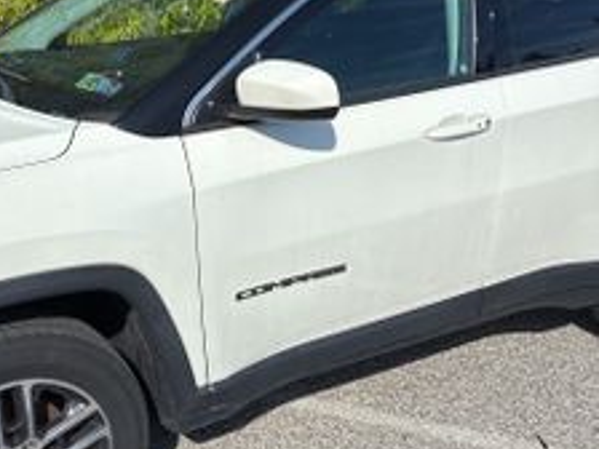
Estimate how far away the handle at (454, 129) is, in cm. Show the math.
Opposite edges: (425, 135), (492, 120)
True size: about 20.1 cm
Apparent size = sqrt((492 - 425)^2 + (135 - 120)^2) = 69 px
Focal length: about 800 px
Depth = focal length * true size / apparent size = 800 * 20.1 / 69 = 233.0 cm
